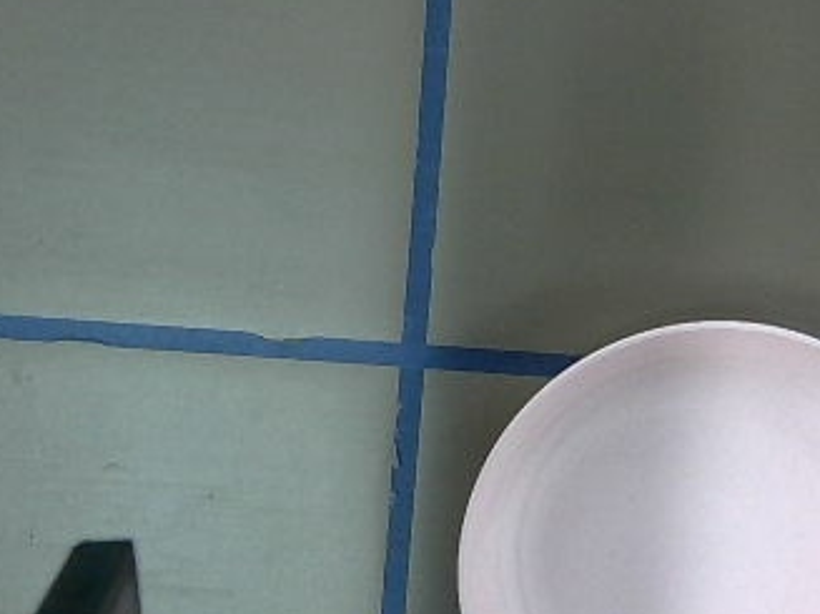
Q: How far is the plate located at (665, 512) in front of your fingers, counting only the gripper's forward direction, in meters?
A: 0.302
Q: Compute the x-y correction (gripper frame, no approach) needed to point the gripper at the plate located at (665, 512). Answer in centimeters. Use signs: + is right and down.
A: +8.8, +11.8
